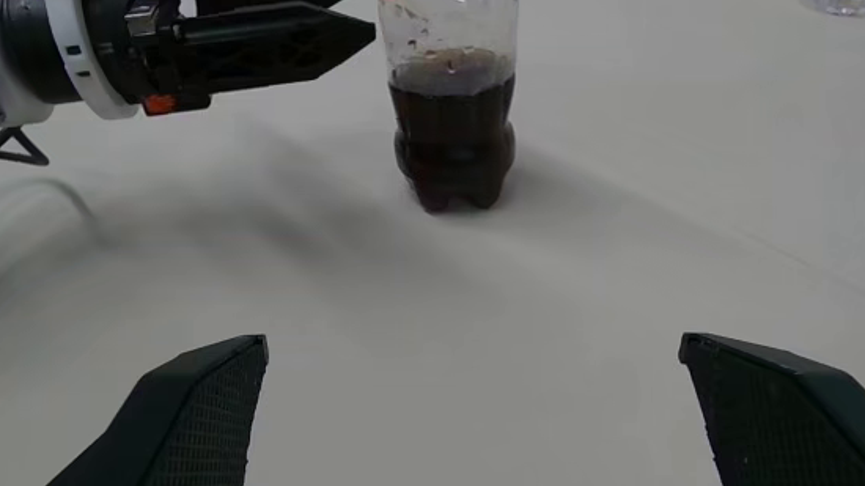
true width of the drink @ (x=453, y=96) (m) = 0.056
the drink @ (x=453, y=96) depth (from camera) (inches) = 10.8
